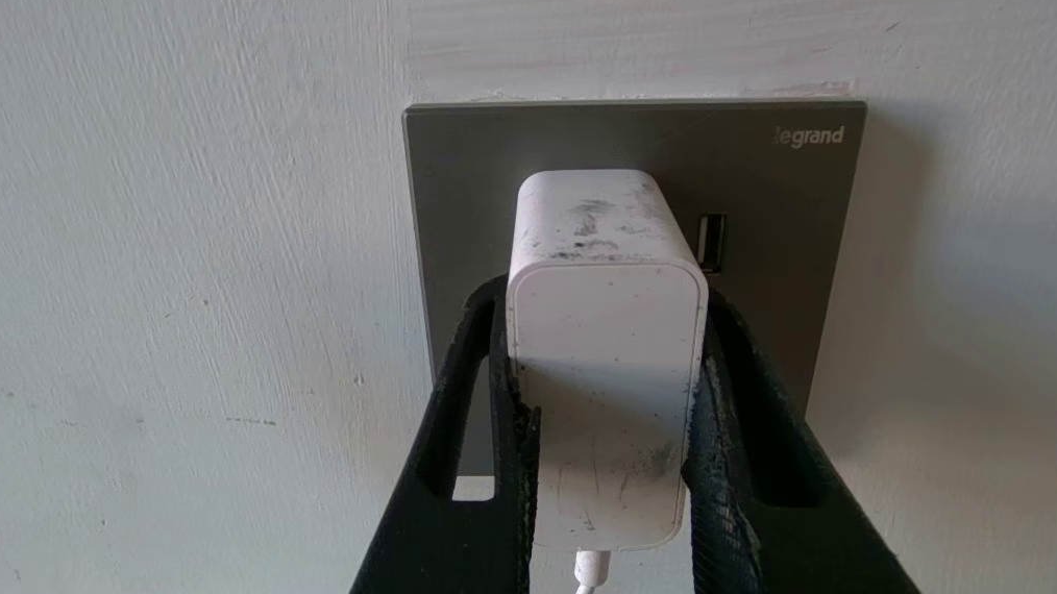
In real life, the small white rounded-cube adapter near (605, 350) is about 3 in long.
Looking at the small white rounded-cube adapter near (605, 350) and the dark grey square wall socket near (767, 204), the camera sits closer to the small white rounded-cube adapter.
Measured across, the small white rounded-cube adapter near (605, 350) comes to 1 in.
